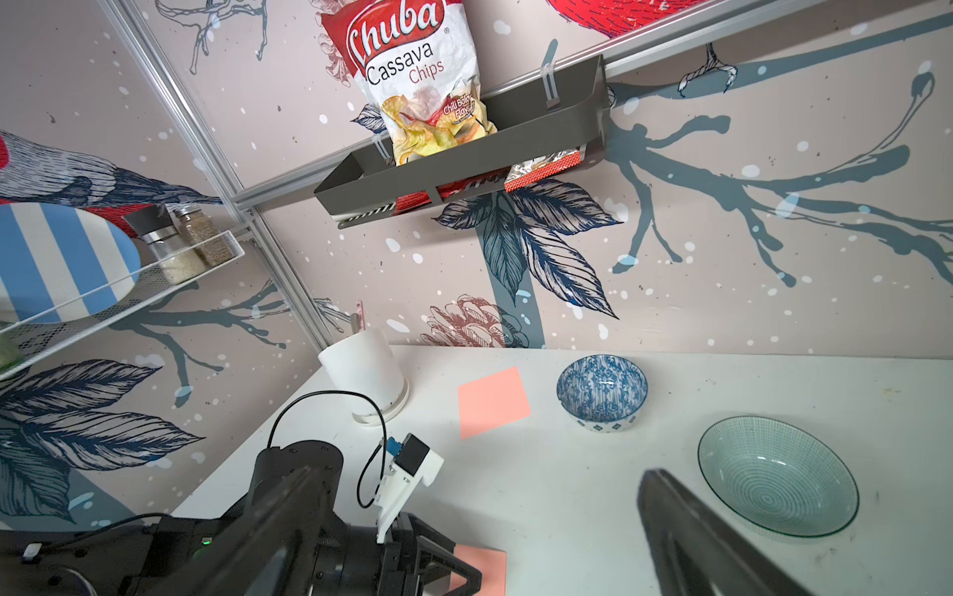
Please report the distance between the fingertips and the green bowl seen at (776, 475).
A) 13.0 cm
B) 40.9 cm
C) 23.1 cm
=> B
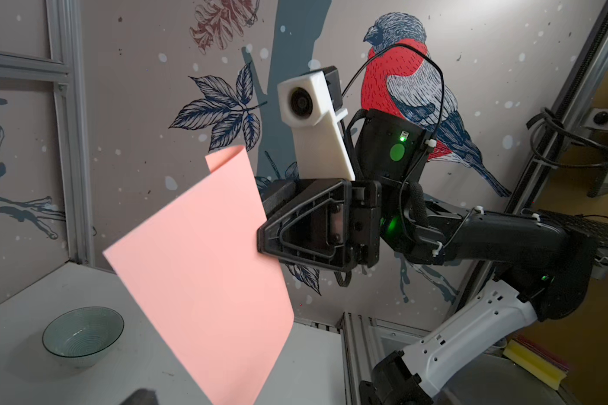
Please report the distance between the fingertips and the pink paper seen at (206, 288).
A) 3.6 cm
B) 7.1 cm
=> B
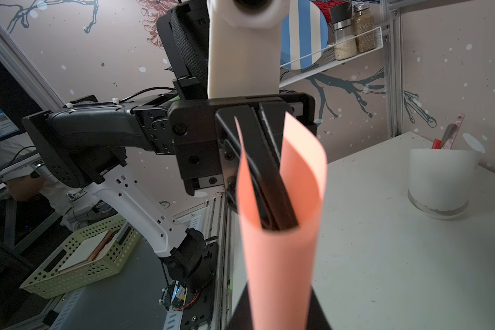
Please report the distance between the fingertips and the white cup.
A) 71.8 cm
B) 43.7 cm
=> B
